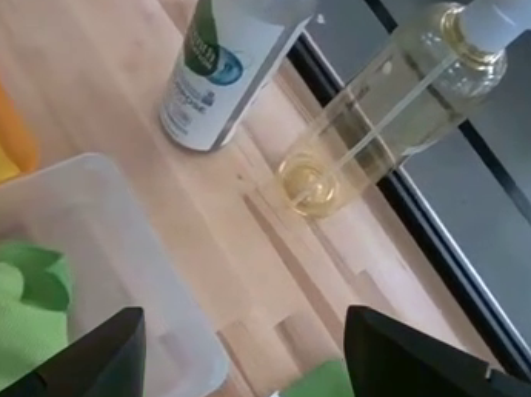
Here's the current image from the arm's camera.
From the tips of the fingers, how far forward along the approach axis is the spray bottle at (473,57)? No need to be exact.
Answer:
0.21 m
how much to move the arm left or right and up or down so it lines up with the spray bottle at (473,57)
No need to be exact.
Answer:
Right 0.15 m, then up 0.06 m
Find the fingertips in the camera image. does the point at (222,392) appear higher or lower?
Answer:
Lower
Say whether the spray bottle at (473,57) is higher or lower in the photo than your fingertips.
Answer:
Higher
